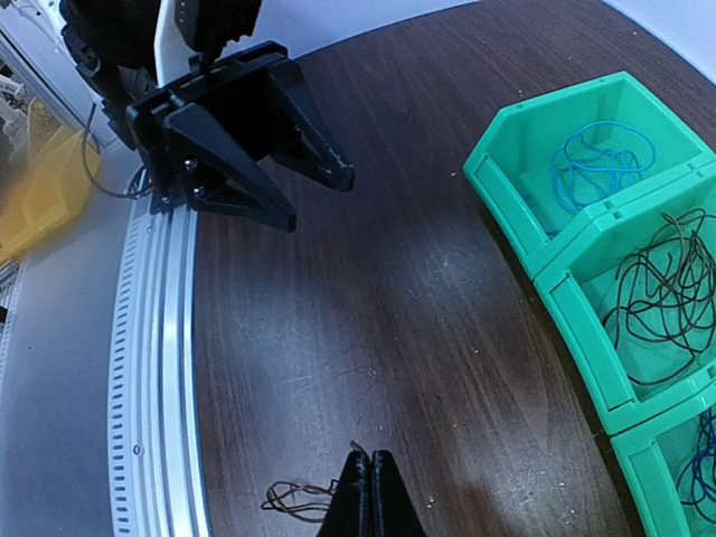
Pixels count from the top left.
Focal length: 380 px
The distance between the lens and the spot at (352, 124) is 43 centimetres.
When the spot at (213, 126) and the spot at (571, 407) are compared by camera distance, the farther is the spot at (571, 407).
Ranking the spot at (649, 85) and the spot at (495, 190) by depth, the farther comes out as the spot at (649, 85).
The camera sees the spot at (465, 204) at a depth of 33 centimetres.
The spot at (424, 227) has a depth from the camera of 33 centimetres.
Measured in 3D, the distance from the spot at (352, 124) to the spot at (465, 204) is 18 centimetres.
